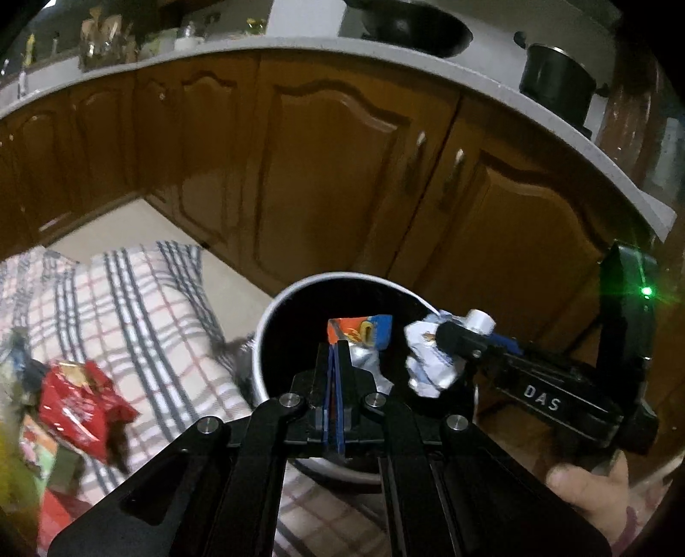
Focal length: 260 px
Input: Can you tell if the spot at column 540, row 169 is closer to the camera than the plaid cloth located at column 141, row 309? Yes or no?
Output: No.
Input: What's the camera's distance to the spot at column 120, row 190? Round it.
Output: Approximately 40 inches.
Input: Which one is more in the foreground, the spot at column 141, row 197 or the spot at column 239, row 320?
Output: The spot at column 239, row 320.
